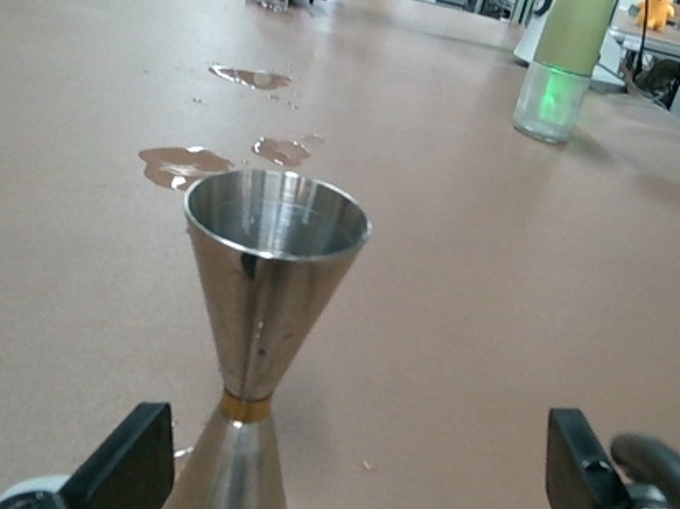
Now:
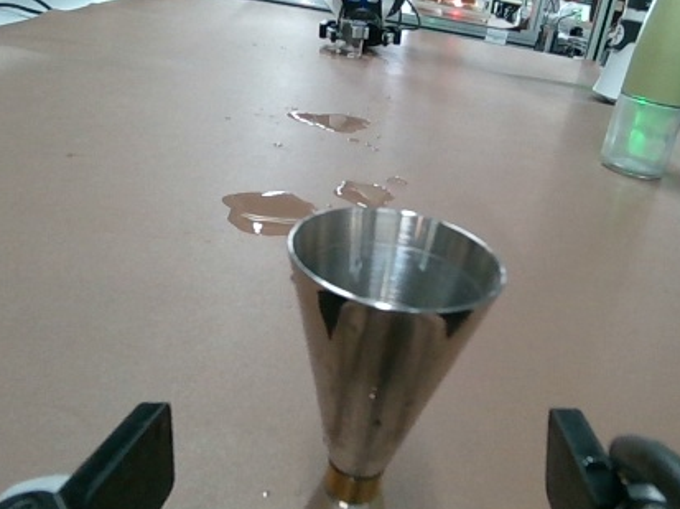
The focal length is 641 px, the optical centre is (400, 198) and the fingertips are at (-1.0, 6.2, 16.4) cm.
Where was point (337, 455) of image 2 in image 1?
[230, 381]
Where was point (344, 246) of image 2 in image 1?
[237, 203]
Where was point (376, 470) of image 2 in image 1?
[264, 393]
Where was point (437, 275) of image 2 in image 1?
[316, 228]
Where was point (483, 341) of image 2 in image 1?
[383, 293]
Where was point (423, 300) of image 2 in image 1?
[304, 249]
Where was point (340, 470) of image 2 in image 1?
[232, 394]
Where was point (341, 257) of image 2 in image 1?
[234, 213]
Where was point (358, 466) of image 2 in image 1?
[248, 391]
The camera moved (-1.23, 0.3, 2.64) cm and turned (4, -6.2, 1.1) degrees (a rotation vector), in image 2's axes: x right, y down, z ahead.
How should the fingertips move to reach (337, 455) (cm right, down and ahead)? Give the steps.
In image 1: (230, 381)
Lens distortion: small
With the camera's turn undone = (230, 381) rotated by (-4, 6.2, -1.1) degrees = (303, 428)
Disparity in x = 303 - 337 = -34 px
Pixels from centre = 303 - 400 = -97 px
Depth = (focal length · move right - pixels from centre · move ahead) / disparity = (641 · (-1.23) - (-97) · 2.64) / (-34) = (-788.43 - (-256.08)) / (-34) = -532.35 / (-34) = 15.7 cm
Right of the camera = (x - centre x) · depth / focal length = (337 - 400) · 15.7 / 641 = -1.5 cm
Down from the camera = (y - centre y) · depth / focal length = (455 - 198) · 15.7 / 641 = 6.3 cm
Offset = (right, down, depth) - fingertips = (-1.5, 6.3, 15.7) - (-1.0, 6.2, 16.4) = (-0.5, 0.1, -0.7) cm
Between the fingers? yes
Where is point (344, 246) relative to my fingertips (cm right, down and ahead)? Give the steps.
In image 1: (237, 203)
Lens distortion: small
With the camera's turn undone = (237, 203) rotated by (-4, 6.2, -1.1) degrees = (309, 250)
Disparity in x = 309 - 344 = -35 px
Pixels from centre = 309 - 400 = -91 px
Depth = (focal length · move right - pixels from centre · move ahead) / disparity = (641 · (-1.23) - (-91) · 2.64) / (-35) = (-788.43 - (-240.24)) / (-35) = -548.19 / (-35) = 15.7 cm
Right of the camera = (x - centre x) · depth / focal length = (344 - 400) · 15.7 / 641 = -1.4 cm
Down from the camera = (y - centre y) · depth / focal length = (246 - 198) · 15.7 / 641 = 1.2 cm
Offset = (right, down, depth) - fingertips = (-1.4, 1.2, 15.7) - (-1.0, 6.2, 16.4) = (-0.4, -5.0, -0.7) cm
Between the fingers? no
